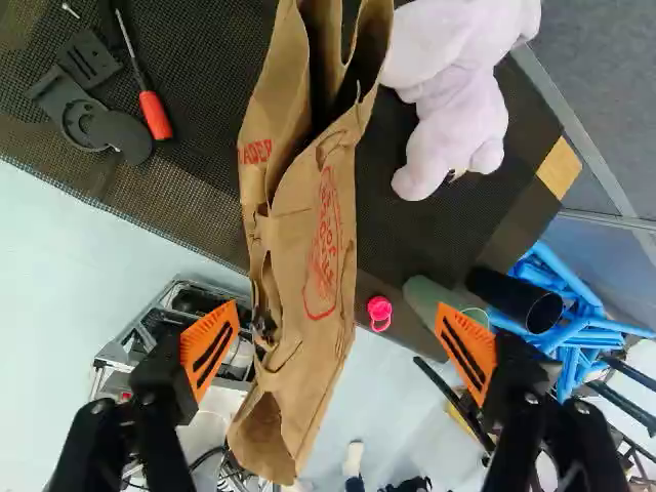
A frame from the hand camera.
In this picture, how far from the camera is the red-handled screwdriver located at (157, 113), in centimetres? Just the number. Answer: 34.7
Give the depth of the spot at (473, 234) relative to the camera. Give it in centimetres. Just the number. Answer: 56.9
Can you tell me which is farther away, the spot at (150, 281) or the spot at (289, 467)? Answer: spot at (150, 281)
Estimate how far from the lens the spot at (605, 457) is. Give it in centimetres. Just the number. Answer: 7.9
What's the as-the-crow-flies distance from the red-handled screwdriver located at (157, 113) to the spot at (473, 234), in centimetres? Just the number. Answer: 63.5
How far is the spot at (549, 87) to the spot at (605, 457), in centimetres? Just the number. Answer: 68.5
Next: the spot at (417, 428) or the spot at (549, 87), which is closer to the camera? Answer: spot at (549, 87)
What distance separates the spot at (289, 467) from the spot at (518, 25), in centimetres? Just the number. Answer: 55.9
